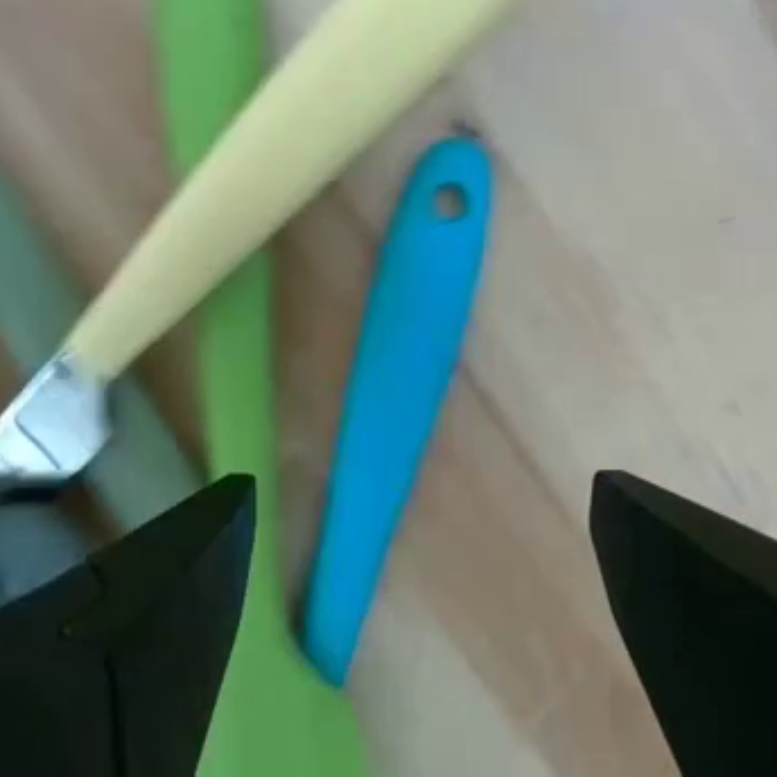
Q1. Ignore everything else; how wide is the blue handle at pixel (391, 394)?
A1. 0.018m

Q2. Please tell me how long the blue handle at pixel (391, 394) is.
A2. 0.108m

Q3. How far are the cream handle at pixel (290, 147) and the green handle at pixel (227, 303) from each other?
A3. 0.034m

